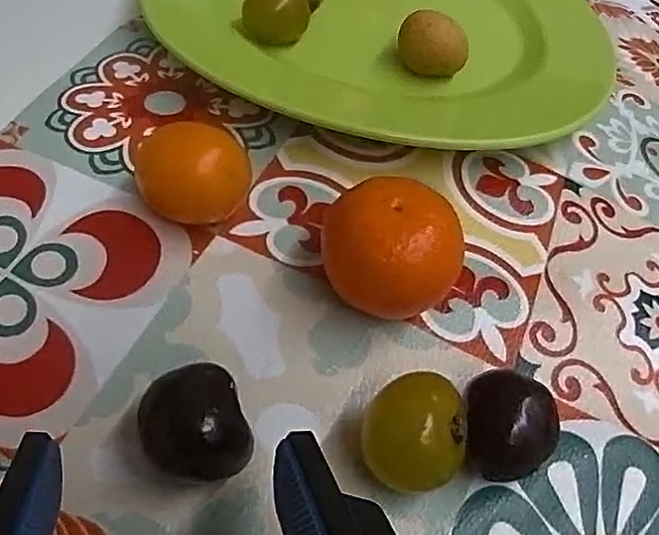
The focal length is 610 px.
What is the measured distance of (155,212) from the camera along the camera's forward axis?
0.190m

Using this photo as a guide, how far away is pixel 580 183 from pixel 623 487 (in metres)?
0.117

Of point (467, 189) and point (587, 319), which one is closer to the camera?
point (587, 319)

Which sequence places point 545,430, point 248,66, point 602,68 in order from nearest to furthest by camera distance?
point 545,430, point 248,66, point 602,68

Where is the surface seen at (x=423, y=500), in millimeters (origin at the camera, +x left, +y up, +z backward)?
(-26, -59, -149)

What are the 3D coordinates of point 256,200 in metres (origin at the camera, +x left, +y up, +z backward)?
(0.024, 0.022, -0.199)

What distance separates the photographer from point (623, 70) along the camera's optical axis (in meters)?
0.283

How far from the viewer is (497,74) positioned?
0.248 metres

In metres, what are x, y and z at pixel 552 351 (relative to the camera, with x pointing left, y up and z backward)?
(-0.070, -0.025, -0.180)

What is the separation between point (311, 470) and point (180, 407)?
0.040 meters

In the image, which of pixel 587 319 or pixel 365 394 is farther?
pixel 587 319

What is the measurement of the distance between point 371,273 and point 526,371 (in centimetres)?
5.9

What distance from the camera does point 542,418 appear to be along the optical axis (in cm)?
14.5

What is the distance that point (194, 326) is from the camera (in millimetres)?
169

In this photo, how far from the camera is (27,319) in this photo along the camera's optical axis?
162mm

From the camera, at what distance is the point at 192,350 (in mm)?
164

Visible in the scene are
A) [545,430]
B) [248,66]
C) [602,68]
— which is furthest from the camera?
[602,68]

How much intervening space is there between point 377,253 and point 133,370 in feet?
0.237

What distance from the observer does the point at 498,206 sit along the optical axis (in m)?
0.212

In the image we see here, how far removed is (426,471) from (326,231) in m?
0.069

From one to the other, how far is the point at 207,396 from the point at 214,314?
0.040 metres

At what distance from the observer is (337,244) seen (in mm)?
162

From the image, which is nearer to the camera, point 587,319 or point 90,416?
point 90,416
